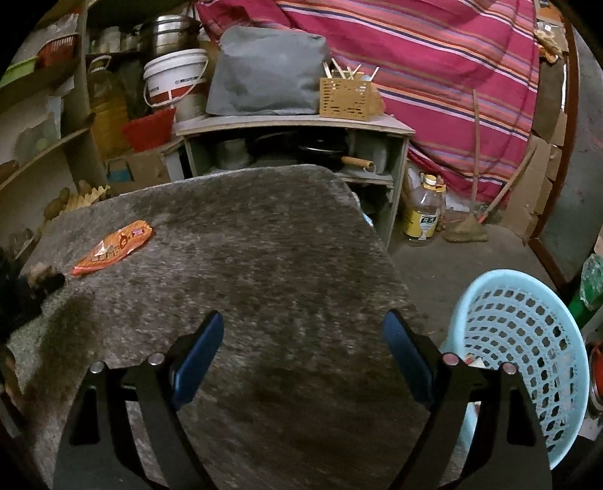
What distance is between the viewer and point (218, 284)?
0.707ft

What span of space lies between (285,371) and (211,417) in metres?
0.066

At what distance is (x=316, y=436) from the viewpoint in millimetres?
113

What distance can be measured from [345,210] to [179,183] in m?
0.317

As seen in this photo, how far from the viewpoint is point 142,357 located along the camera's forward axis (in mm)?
150

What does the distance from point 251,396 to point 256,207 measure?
0.247m

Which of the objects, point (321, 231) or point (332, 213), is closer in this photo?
point (321, 231)

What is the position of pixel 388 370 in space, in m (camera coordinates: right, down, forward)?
(0.062, 0.089, 0.143)

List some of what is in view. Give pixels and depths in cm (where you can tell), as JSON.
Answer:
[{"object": "light blue perforated basket", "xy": [519, 339]}, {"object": "oil bottle", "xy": [424, 210], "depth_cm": 93.8}, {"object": "wad", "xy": [41, 273]}]

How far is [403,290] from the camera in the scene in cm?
20.7

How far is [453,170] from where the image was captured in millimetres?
1020

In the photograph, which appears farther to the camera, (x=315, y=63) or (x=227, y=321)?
(x=315, y=63)

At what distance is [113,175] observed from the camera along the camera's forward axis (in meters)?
0.636

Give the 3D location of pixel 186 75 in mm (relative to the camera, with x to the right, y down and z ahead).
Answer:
(-475, -704, 667)

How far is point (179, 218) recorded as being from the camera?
12.25 inches

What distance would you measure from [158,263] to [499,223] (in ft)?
5.865

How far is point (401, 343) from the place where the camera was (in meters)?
0.090

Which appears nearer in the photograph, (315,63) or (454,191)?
(315,63)
